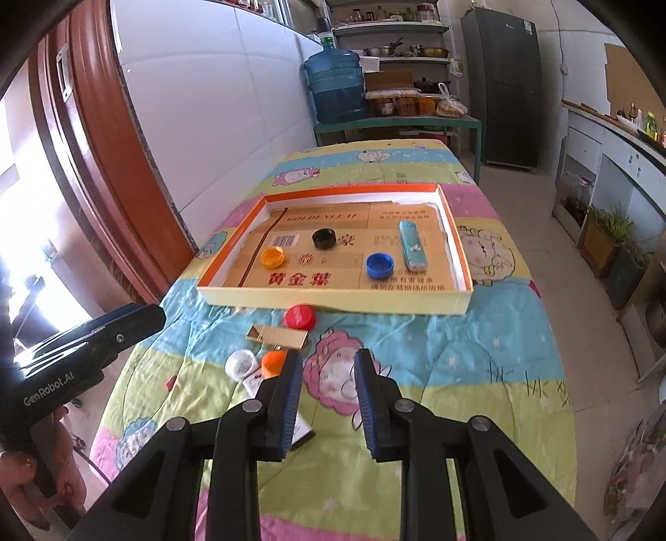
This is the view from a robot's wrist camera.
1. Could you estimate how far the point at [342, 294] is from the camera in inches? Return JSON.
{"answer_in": 9.2}
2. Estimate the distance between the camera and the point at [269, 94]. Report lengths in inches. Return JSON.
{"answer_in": 24.4}
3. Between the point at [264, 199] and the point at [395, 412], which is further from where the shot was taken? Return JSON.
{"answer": "point at [264, 199]"}
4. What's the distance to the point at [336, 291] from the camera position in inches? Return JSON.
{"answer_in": 9.2}
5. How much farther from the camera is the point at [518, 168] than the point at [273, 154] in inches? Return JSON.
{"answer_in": 37.0}
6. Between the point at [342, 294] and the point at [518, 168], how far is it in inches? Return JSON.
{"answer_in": 95.9}
